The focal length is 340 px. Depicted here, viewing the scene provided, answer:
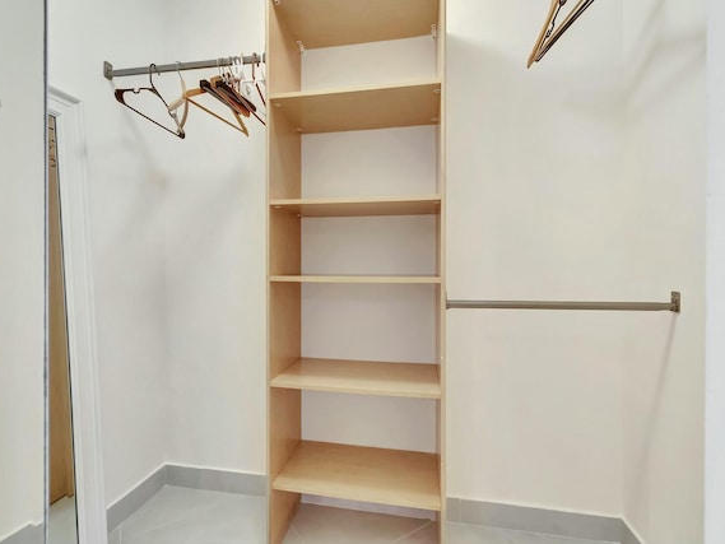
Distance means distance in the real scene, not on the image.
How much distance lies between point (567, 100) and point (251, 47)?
1.42 meters

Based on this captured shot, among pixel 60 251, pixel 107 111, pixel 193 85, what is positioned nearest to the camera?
pixel 60 251

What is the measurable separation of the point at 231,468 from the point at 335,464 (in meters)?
0.63

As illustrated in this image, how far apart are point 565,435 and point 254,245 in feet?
5.23

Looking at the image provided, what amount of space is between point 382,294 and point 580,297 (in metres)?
0.81

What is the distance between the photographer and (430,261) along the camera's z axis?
1.54 meters

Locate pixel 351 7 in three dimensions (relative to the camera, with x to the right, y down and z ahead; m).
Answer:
(-0.05, -1.03, 1.34)

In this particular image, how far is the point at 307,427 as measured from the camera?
1637 millimetres

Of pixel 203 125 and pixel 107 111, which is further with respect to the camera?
pixel 203 125

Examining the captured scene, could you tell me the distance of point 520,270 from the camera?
4.85 ft

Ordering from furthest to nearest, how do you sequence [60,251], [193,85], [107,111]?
[193,85] → [107,111] → [60,251]

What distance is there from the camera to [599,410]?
1.44 m

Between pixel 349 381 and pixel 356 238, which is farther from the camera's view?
pixel 356 238

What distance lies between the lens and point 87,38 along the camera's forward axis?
4.19 ft

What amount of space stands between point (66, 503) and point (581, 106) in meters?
2.40

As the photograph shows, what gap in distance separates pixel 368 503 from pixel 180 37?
2.42 metres

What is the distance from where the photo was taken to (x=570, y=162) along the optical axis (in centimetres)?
144

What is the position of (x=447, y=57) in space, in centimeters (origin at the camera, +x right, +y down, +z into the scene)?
(37, -93, 152)

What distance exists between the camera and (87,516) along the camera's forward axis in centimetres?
125

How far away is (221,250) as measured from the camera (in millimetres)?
1683

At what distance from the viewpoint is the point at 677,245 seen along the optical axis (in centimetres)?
114

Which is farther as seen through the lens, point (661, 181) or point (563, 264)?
point (563, 264)

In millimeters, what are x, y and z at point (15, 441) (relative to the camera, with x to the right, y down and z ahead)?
(-848, 414, 808)
